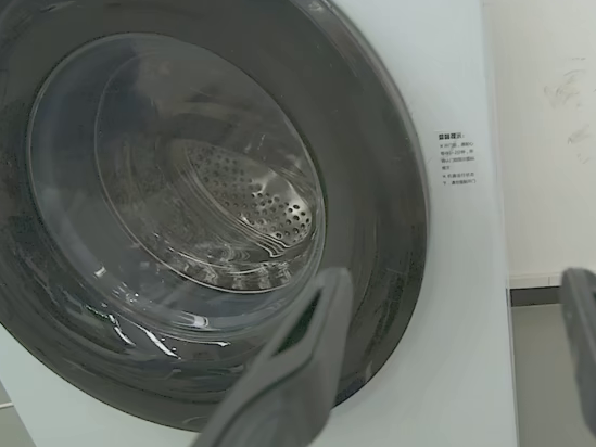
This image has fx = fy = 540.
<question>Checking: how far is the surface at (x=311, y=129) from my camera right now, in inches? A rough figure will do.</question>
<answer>Approximately 18 in.</answer>
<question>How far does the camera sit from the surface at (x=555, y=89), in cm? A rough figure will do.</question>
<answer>Estimated at 93 cm.</answer>
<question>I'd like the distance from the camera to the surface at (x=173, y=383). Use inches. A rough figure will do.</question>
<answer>That's 24 in.</answer>
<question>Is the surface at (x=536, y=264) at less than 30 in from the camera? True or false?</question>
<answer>False.</answer>
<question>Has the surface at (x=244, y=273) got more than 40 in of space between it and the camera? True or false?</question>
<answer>False.</answer>
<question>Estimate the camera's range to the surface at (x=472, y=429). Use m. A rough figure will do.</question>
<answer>It's roughly 0.55 m from the lens.</answer>
